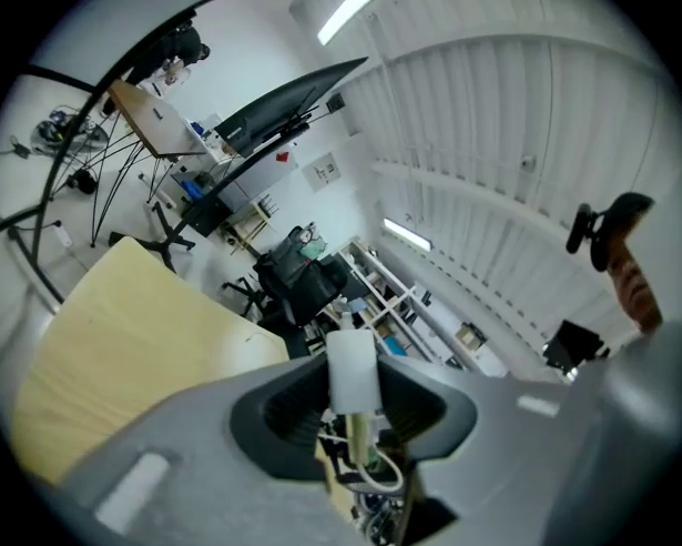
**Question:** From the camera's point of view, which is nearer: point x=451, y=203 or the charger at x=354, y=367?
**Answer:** charger at x=354, y=367

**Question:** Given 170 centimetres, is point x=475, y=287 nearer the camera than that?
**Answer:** no

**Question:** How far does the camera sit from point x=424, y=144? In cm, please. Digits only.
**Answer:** 170.5

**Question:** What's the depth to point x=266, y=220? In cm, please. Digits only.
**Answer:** 216.9

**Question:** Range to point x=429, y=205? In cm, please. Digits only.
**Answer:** 242.5

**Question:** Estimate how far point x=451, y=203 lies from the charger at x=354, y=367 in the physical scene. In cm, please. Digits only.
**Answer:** 264.3

